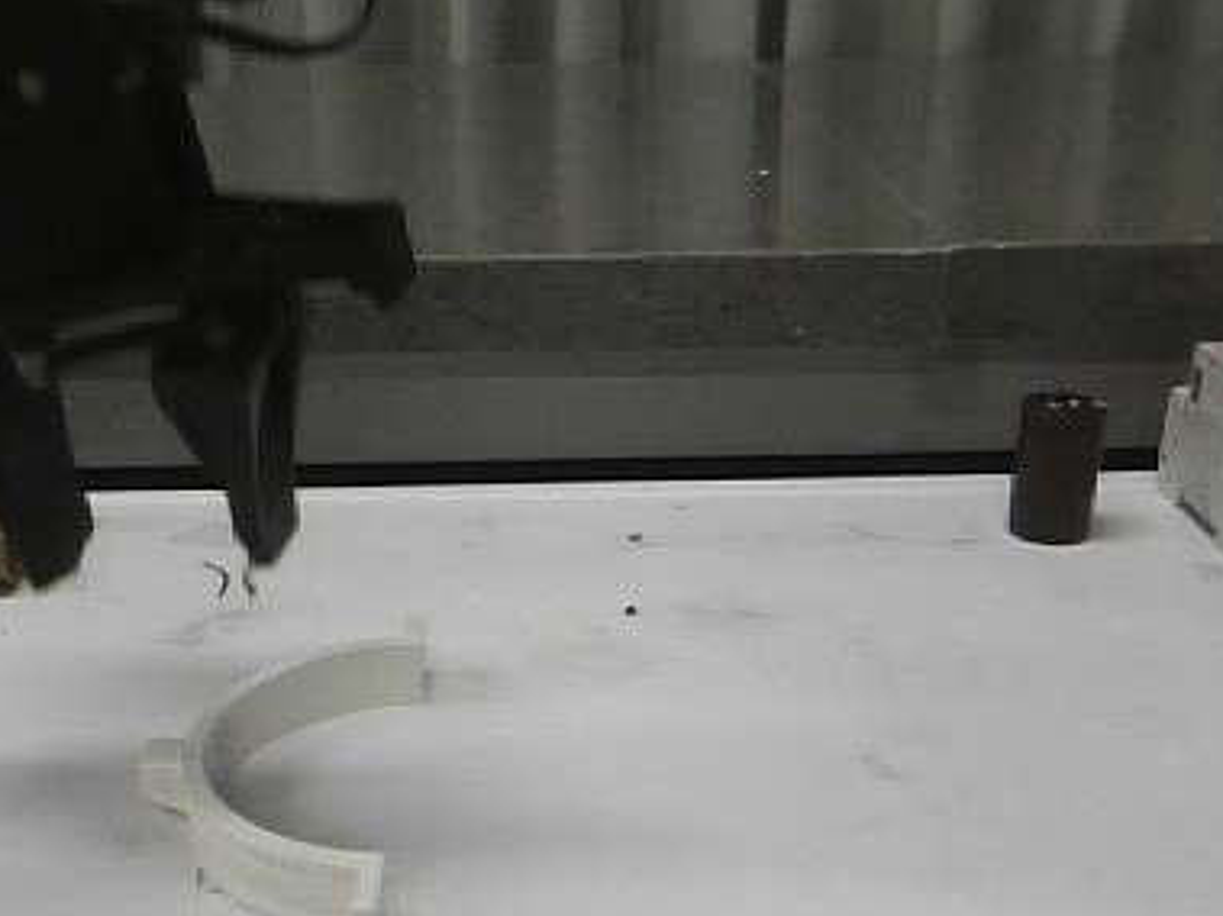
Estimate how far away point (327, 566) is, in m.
0.588
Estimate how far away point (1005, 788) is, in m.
0.441
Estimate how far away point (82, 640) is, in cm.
53.5
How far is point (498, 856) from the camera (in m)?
0.415
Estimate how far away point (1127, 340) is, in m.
0.634
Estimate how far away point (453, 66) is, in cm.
122.9
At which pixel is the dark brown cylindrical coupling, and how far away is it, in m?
(1053, 472), 0.578 m
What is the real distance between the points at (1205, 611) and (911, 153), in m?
0.835
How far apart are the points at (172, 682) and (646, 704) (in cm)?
15.1
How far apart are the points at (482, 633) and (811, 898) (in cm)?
17.8
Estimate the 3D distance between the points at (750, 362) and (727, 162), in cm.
64.5
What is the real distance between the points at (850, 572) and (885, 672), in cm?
8.0
